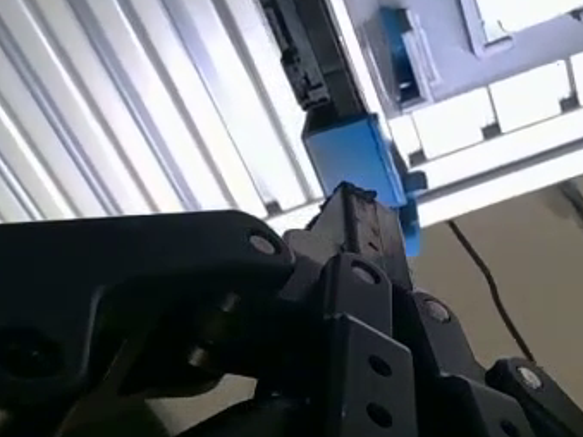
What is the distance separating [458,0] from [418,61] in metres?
0.032

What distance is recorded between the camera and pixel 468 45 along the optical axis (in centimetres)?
30.7

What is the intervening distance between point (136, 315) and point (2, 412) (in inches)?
1.18

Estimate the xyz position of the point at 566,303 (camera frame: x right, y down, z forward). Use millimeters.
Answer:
(563, 174, 1353)

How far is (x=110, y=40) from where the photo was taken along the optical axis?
32.4cm

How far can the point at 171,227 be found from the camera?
10.5 centimetres

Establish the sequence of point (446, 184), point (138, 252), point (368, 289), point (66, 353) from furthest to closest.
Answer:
point (446, 184) → point (368, 289) → point (138, 252) → point (66, 353)

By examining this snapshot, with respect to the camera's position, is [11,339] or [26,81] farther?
[26,81]

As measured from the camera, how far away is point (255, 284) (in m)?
0.108

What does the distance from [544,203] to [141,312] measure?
125.2cm

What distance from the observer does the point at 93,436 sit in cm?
8.7

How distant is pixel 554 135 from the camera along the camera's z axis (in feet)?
1.095

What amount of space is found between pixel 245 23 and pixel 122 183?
0.351 ft

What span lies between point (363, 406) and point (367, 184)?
0.325ft

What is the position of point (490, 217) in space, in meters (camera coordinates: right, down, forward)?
(0.376, -0.002, 1.265)

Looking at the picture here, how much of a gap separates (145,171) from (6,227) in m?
0.273

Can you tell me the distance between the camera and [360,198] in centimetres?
15.3

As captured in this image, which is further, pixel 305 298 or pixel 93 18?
pixel 93 18

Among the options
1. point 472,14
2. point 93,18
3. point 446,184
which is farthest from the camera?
point 446,184

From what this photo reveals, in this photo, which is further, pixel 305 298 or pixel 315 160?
pixel 315 160

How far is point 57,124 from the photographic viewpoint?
34.7cm

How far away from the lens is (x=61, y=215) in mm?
375

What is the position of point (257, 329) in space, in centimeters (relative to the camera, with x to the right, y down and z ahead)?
(-0.5, 1.8, 11.1)
